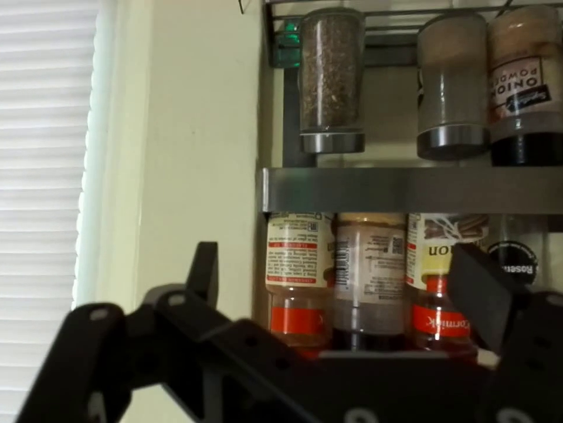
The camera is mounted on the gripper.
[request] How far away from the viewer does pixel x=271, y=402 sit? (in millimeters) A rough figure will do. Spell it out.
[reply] Seventy-eight millimetres
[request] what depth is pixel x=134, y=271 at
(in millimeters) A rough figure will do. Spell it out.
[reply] Two hundred ninety-three millimetres
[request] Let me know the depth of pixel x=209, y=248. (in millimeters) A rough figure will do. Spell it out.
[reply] One hundred forty-six millimetres
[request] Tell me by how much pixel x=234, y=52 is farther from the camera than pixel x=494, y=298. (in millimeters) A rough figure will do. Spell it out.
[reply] One hundred eighty-five millimetres
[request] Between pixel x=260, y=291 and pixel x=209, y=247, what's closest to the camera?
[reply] Pixel x=209, y=247
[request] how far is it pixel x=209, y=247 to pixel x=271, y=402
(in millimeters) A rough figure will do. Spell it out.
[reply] Seventy-five millimetres
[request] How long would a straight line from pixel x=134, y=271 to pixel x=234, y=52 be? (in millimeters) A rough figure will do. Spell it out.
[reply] One hundred seventy-six millimetres
